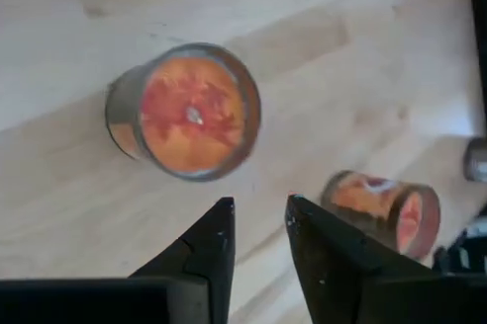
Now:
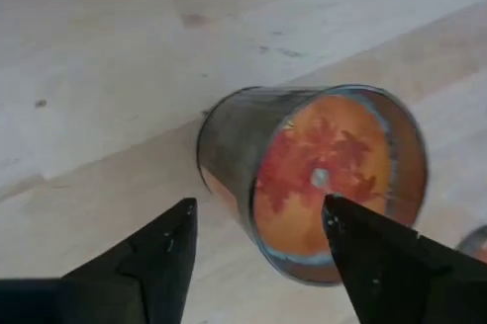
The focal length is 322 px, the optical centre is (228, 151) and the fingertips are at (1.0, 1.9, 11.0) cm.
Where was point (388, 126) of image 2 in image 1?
[236, 79]
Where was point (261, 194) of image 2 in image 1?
[149, 125]
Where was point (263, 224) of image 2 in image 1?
[155, 148]
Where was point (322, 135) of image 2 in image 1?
[191, 84]
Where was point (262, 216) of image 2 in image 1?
[153, 142]
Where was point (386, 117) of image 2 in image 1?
[234, 71]
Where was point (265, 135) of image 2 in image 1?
[142, 78]
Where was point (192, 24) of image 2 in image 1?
[94, 16]
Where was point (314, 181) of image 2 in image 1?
[189, 117]
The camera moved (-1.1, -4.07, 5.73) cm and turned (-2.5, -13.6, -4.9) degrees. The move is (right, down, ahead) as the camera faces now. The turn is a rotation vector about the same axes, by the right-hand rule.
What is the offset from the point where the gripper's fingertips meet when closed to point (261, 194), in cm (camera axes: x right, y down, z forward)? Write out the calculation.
Same point in image 1: (149, 125)
Lens distortion: small
Without the rotation = (149, 125) rotated by (2.5, 13.6, 4.9) degrees = (230, 108)
Parallax in y = 108 - 194 = -86 px
Pixels from centre = 108 - 151 = -43 px
Depth = (focal length × move down - pixels from centre × move ahead) / parallax = (322 × (-4.07) - (-43) × 5.73) / (-86) = (-1310.54 - (-246.39)) / (-86) = -1064.15 / (-86) = 12.4 cm
Right of the camera = (x - centre x) × depth / focal length = (261 - 228) × 12.4 / 322 = 1.3 cm
Down from the camera = (y - centre y) × depth / focal length = (194 - 151) × 12.4 / 322 = 1.7 cm
Offset = (right, down, depth) - fingertips = (1.3, 1.7, 12.4) - (1.0, 1.9, 11.0) = (0.3, -0.2, 1.4) cm
Would the fingertips close on that exact spot? maybe
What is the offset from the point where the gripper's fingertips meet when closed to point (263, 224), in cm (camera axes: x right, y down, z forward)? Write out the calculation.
Same point in image 1: (155, 148)
Lens distortion: small
Without the rotation = (155, 148) rotated by (2.5, 13.6, 4.9) degrees = (234, 131)
Parallax in y = 131 - 224 = -93 px
Pixels from centre = 131 - 151 = -20 px
Depth = (focal length × move down - pixels from centre × move ahead) / parallax = (322 × (-4.07) - (-20) × 5.73) / (-93) = (-1310.54 - (-114.6)) / (-93) = -1195.94 / (-93) = 12.9 cm
Right of the camera = (x - centre x) × depth / focal length = (263 - 228) × 12.9 / 322 = 1.4 cm
Down from the camera = (y - centre y) × depth / focal length = (224 - 151) × 12.9 / 322 = 2.9 cm
Offset = (right, down, depth) - fingertips = (1.4, 2.9, 12.9) - (1.0, 1.9, 11.0) = (0.4, 1.0, 1.9) cm
Would the fingertips close on that exact spot? maybe
